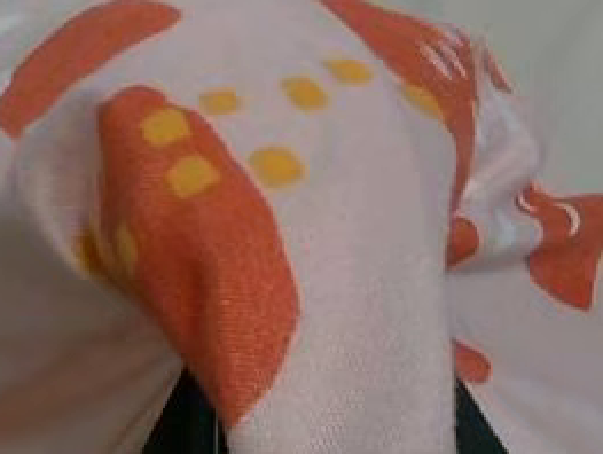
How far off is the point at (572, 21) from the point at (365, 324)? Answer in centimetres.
About 63.6 centimeters.
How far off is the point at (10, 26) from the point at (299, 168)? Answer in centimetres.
About 11.0 centimeters.
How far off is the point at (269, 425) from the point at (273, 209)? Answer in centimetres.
About 1.7 centimeters.
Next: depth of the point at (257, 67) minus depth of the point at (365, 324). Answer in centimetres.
About 2.6 centimeters.
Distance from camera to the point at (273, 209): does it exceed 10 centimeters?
Nope.
